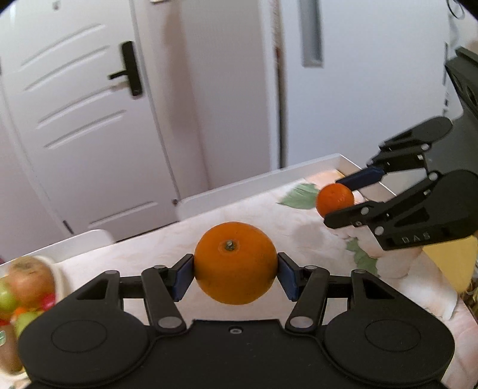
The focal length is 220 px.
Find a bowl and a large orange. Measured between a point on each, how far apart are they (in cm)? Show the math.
Bowl: at (57, 275), depth ≈ 20.8 cm
Large orange: at (236, 263), depth ≈ 12.1 cm
Offset in the image plane ≈ 23.7 cm
Depth offset = 20.8 - 12.1 = 8.7 cm
Distance = √(offset in the image plane² + depth offset²) = √(23.7² + 8.7²) = 25.2 cm
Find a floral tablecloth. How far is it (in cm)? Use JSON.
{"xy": [299, 227], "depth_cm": 27.9}
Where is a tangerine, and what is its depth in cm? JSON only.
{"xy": [332, 196], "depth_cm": 18.5}
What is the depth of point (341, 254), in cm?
23.8
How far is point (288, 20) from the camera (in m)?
0.244
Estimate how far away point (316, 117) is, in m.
0.372
